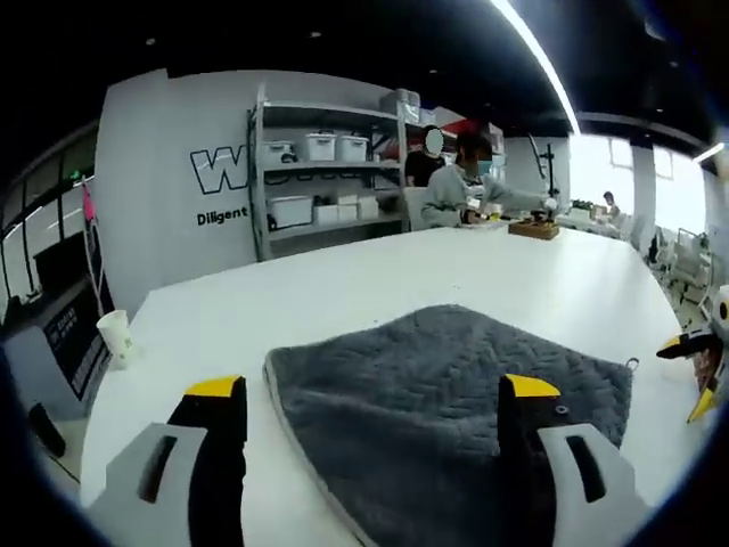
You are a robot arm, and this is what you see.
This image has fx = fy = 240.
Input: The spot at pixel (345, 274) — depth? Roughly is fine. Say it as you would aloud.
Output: sixty-three centimetres
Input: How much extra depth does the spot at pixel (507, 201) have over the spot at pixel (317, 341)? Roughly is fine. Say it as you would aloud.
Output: one hundred four centimetres
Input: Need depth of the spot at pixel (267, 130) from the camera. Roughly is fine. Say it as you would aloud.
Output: two hundred two centimetres
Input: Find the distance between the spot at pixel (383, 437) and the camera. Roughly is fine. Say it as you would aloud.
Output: sixteen centimetres
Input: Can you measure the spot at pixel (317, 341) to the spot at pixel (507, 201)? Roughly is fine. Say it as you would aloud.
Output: one hundred fifty-seven centimetres
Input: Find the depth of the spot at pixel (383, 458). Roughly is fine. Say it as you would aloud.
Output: fifteen centimetres
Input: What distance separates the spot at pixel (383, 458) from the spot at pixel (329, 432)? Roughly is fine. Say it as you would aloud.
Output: five centimetres
